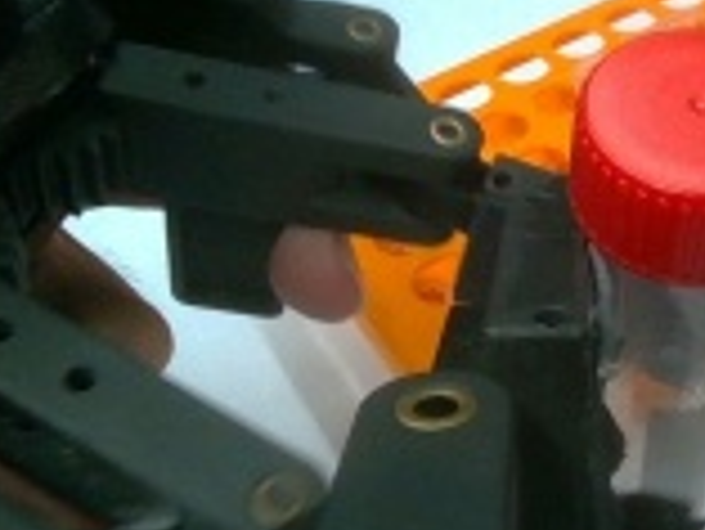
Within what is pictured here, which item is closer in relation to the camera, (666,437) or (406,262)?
(666,437)

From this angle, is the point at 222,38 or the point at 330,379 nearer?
the point at 222,38

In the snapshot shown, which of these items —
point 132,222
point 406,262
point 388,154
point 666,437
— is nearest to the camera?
point 666,437

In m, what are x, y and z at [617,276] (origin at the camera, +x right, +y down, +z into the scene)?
(0.021, 0.001, 0.077)

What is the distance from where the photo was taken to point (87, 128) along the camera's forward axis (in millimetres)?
134

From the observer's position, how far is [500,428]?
64mm

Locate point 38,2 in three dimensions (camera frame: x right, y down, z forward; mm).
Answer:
(-40, -34, 136)

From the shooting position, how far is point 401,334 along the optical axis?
0.247 metres

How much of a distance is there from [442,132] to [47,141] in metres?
0.050

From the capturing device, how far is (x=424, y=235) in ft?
0.467

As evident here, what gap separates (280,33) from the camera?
14.7cm

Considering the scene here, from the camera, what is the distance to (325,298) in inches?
6.51

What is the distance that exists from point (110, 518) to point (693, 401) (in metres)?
0.058

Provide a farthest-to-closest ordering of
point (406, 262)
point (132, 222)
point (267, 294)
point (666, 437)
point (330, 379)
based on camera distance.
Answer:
point (132, 222) > point (330, 379) > point (406, 262) > point (267, 294) > point (666, 437)

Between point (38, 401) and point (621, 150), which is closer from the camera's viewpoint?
point (621, 150)

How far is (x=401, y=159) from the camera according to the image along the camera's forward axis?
13.2 cm

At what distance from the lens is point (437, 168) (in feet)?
0.436

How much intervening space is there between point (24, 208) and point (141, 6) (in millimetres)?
34

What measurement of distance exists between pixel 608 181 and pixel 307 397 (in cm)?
24.3

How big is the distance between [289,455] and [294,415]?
20.0cm

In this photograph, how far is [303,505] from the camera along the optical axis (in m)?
0.100

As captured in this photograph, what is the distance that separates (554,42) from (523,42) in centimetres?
1.1

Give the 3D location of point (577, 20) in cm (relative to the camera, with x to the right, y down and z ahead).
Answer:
(7.8, -8.5, 32.9)
